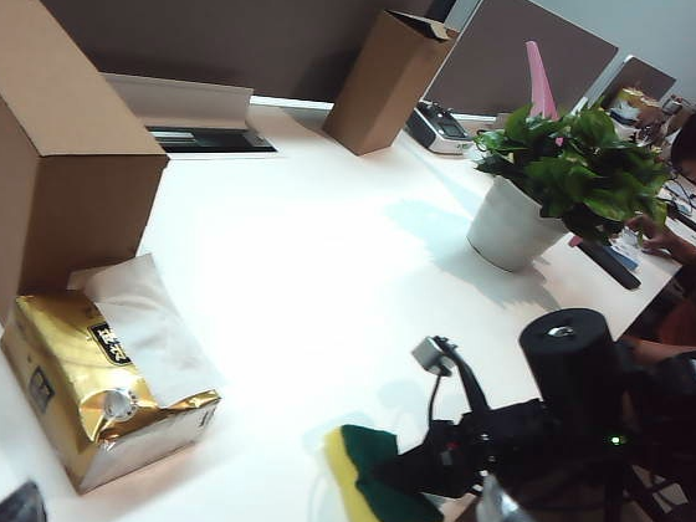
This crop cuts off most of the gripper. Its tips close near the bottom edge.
Do you need to move left to be aligned with the sponge @ (379, 487)?
no
From the tips of the fingers, how far is it to the pack @ (95, 389)?
31.2 centimetres
Question for the scene: gripper goes 21 centimetres ahead in its facing direction — is the sponge @ (379, 487) still beyond it?
yes
Along the approach direction, how far is the box @ (25, 141) past the fingertips?
28.6 centimetres
